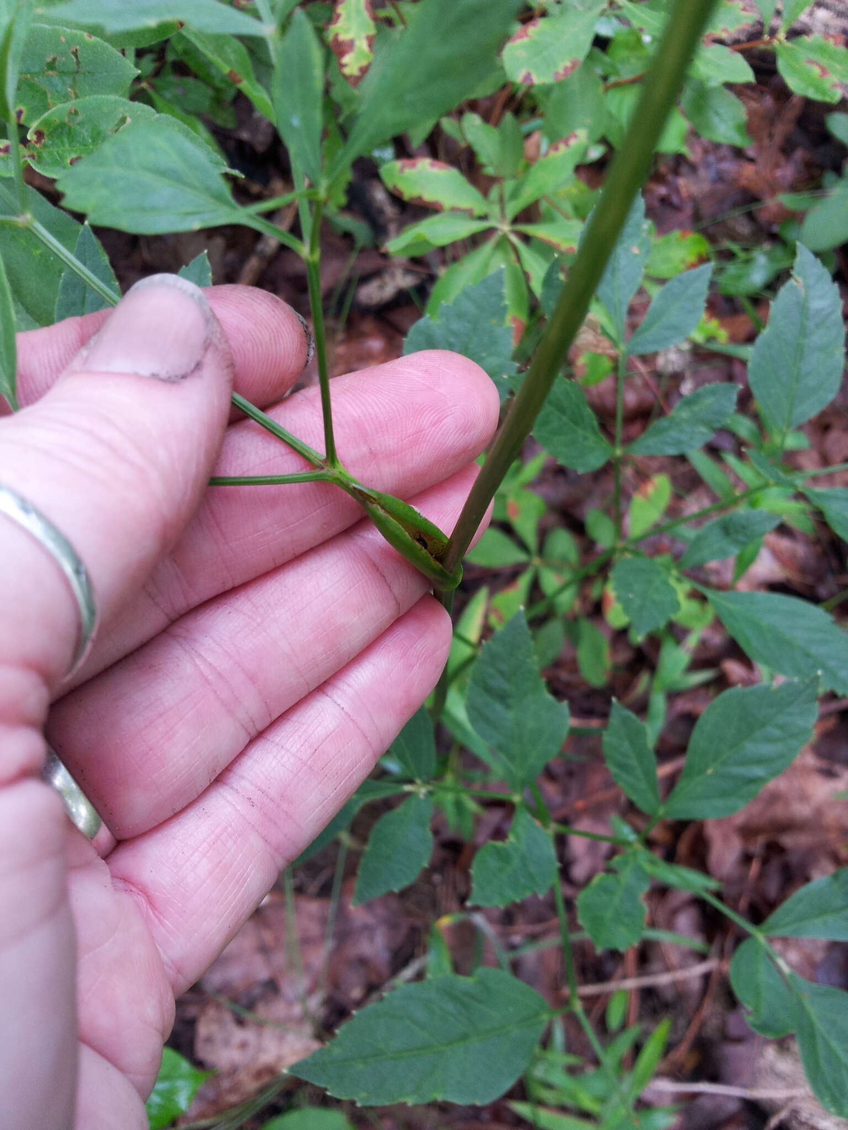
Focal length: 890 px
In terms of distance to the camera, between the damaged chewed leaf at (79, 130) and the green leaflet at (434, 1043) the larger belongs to the green leaflet.
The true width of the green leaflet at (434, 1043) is 1.0 in.
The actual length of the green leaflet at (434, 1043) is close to 2.1 in.
